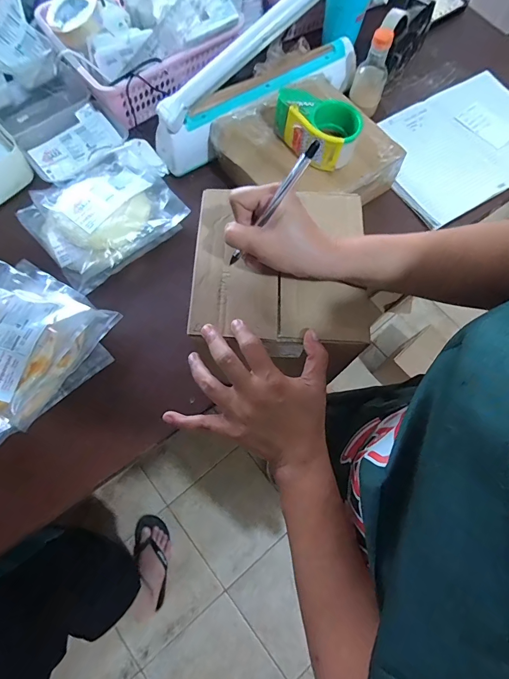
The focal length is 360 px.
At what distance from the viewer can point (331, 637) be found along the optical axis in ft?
0.861

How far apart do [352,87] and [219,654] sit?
56.87 inches

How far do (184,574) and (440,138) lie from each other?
128.4cm

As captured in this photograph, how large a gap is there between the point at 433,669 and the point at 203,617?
111.8cm

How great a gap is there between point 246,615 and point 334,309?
43.70 inches

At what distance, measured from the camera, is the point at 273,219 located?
31.3 centimetres

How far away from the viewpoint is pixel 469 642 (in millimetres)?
160

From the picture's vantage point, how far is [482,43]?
0.777 m

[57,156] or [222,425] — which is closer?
[222,425]

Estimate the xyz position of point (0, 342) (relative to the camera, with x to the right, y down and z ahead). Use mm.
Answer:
(-342, 4, 489)

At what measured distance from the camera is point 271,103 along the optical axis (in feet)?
2.013

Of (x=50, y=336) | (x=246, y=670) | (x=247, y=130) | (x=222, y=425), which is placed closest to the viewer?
(x=222, y=425)

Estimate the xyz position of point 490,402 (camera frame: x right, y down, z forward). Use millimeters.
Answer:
(120, 32, 185)

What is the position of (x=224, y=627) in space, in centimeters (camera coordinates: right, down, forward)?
(-8.6, 83.2, 105.3)

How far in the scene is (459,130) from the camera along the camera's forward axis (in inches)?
27.71

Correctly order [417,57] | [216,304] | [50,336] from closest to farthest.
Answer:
[216,304] < [50,336] < [417,57]

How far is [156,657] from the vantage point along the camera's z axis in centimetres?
103.3

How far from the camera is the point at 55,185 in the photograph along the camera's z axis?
2.067 feet

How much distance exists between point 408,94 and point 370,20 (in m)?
0.176

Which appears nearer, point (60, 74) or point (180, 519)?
point (60, 74)

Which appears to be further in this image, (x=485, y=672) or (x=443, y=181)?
(x=443, y=181)

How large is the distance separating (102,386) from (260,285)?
0.352 m

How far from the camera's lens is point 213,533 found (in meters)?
1.158
